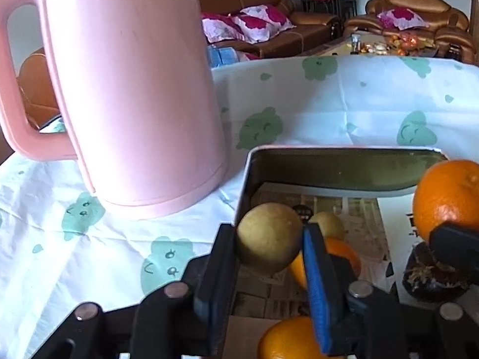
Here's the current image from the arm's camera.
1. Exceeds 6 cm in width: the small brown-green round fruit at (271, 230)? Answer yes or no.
no
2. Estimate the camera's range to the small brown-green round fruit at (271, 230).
0.109 m or so.
